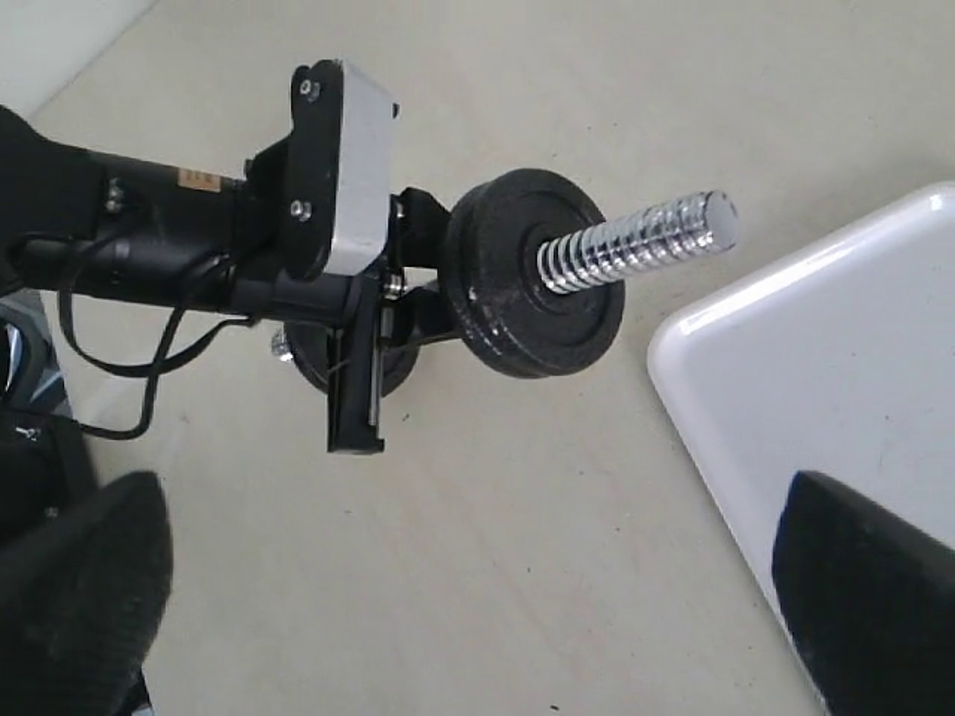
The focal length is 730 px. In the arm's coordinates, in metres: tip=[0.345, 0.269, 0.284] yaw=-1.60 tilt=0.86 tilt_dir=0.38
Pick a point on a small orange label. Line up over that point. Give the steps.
Small orange label: at (190, 179)
Going straight down, the gripper lands at: (705, 610)
Error right in the picture ≈ -0.142 m
Error up in the picture ≈ 0.141 m
Picture right, in the arm's axes = (cos(yaw), sin(yaw)) = (cos(-1.60), sin(-1.60)) = (-0.029, -1.000)
Picture up, in the arm's axes = (-sin(yaw), cos(yaw)) = (1.000, -0.029)
Move = error right × picture right + error up × picture up = -0.142 × (-0.029, -1.000) + 0.141 × (1.000, -0.029) = (0.145, 0.138) m
Goal = tip + move = (0.345, 0.269) + (0.145, 0.138) = (0.490, 0.407) m
Length of the move = √(0.145² + 0.138²) = 0.200 m
Already lined up (within 0.02 m)? 0.200 ≥ 0.02, so no
